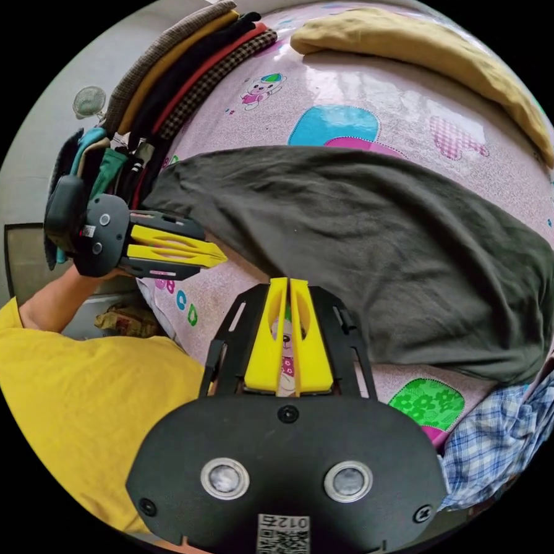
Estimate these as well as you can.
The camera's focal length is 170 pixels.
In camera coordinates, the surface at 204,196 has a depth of 13.6 in.
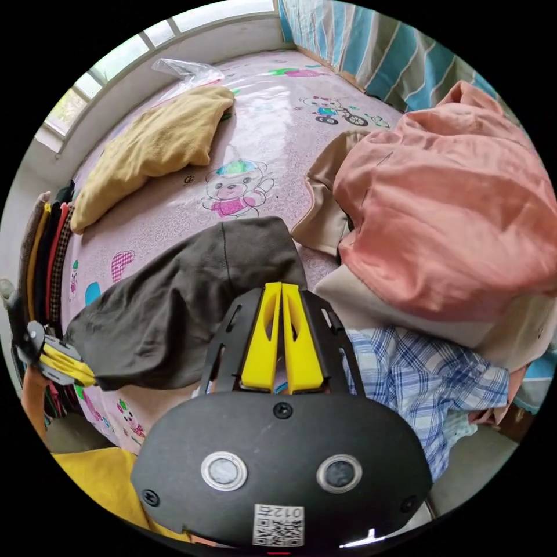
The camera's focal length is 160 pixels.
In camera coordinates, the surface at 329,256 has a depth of 9.9 in.
